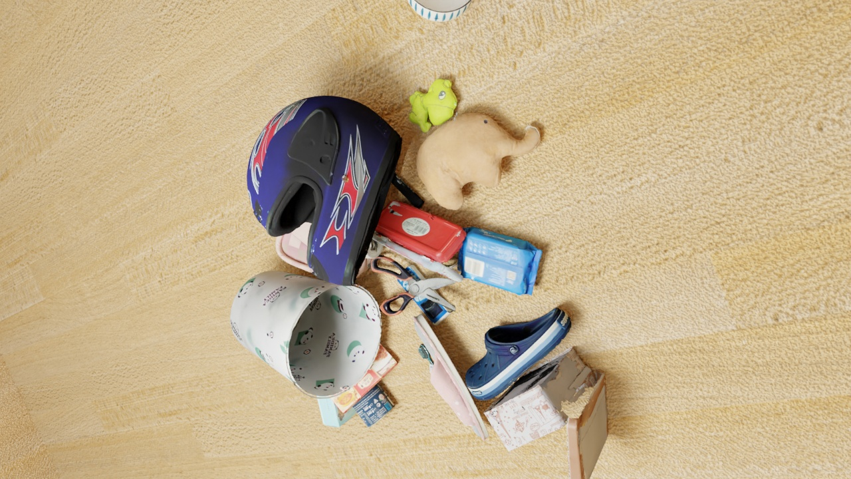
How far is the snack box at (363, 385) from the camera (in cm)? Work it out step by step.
Edge pixels: (336, 407), (390, 353)
Actual size ≈ 16.0 cm
Size in pixels = √((390 - 336)² + (407 - 353)²) = 76 px
Focal length ≈ 610 px
Depth = focal length · actual size / size in pixels = 610 · 16.0 / 76 = 128.4 cm
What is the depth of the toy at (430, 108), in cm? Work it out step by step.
Edge pixels: (409, 119), (454, 93)
Actual size ≈ 9.1 cm
Size in pixels = √((454 - 409)² + (119 - 93)²) = 52 px
Depth = focal length · actual size / size in pixels = 610 · 9.1 / 52 = 106.8 cm
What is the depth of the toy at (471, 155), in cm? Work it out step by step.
Edge pixels: (427, 192), (535, 126)
Actual size ≈ 21.4 cm
Size in pixels = √((535 - 427)² + (192 - 126)²) = 127 px
Depth = focal length · actual size / size in pixels = 610 · 21.4 / 127 = 102.8 cm
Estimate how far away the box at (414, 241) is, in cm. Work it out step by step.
Edge pixels: (373, 238), (461, 276)
Actual size ≈ 17.8 cm
Size in pixels = √((461 - 373)² + (276 - 238)²) = 96 px
Depth = focal length · actual size / size in pixels = 610 · 17.8 / 96 = 113.1 cm
